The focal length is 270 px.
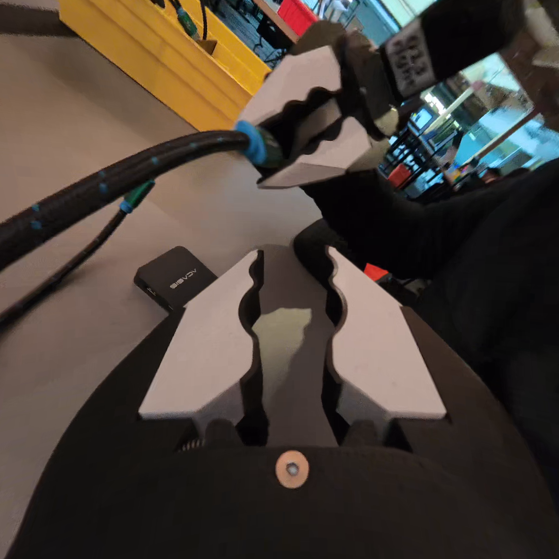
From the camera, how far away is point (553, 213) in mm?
260

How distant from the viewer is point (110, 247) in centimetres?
25.3

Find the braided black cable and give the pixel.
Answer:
[109,183]

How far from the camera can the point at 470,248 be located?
1.047ft

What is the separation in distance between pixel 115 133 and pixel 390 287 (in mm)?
423

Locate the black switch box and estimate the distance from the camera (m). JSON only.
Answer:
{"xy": [176, 276], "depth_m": 0.262}

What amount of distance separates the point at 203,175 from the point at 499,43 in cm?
33.7

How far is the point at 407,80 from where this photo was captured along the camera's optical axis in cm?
20.0

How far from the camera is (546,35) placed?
404.5 centimetres

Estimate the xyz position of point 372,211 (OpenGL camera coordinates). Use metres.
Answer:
(0.128, 0.093, -0.367)

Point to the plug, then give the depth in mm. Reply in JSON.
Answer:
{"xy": [261, 147], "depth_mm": 117}

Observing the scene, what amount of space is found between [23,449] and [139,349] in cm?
14.7

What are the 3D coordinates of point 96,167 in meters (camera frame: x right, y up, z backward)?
(-0.186, 0.115, -0.292)

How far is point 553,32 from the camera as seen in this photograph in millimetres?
3864

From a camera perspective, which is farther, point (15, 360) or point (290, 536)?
point (15, 360)

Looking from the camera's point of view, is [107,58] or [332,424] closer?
[332,424]

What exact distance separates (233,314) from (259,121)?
0.099 metres

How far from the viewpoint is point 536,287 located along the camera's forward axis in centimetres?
23.9

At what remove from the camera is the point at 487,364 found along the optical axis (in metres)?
0.231

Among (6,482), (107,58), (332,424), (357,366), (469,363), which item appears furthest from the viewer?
(107,58)

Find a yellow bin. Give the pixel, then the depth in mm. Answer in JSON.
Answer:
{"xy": [151, 45], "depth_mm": 382}
